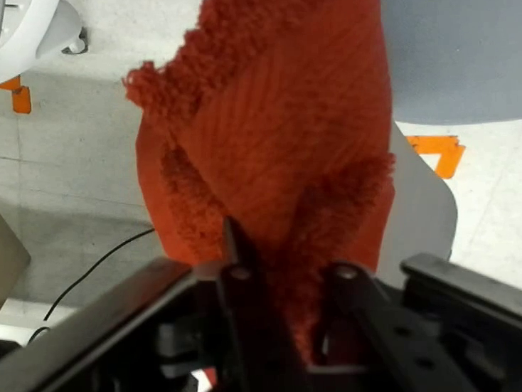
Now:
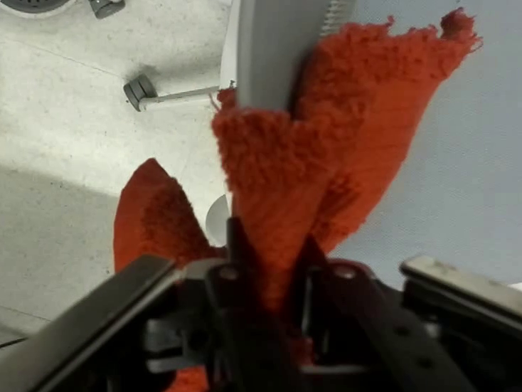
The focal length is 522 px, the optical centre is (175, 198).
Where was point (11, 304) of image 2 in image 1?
[136, 201]
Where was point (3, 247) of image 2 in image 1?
[121, 153]
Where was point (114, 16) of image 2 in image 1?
out of view
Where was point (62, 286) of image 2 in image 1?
hidden
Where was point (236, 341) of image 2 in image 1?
on the gripper
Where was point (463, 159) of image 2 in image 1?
out of view
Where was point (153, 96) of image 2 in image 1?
out of view
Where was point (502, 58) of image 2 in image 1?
out of view
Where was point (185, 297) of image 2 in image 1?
on the gripper
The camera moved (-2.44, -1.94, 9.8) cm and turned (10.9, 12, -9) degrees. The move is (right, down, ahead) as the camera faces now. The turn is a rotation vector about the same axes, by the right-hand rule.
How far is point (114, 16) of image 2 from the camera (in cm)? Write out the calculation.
In image 1: out of view, so can't triangulate
Depth by eye ≈ 107.5 cm
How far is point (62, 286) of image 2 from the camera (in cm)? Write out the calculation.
In image 1: hidden, so can't triangulate
Depth by eye ≈ 124.3 cm
